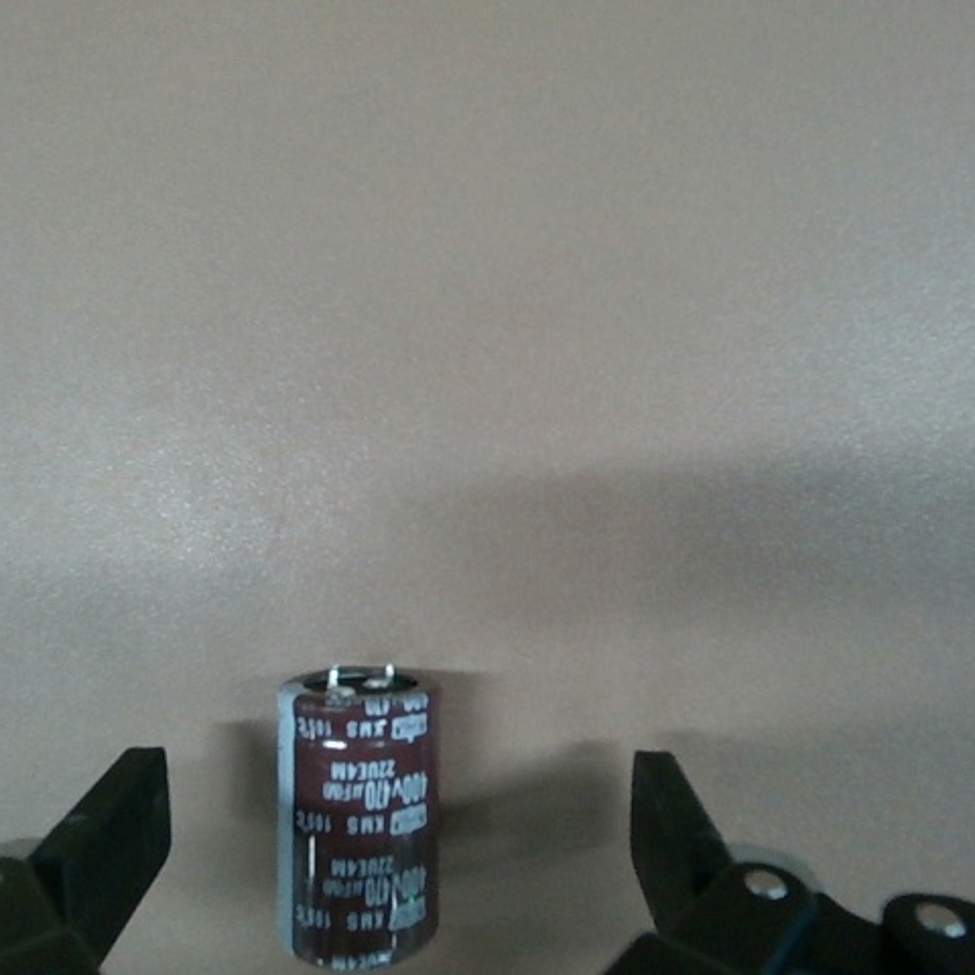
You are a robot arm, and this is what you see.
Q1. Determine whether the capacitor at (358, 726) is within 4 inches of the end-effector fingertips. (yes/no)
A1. Yes

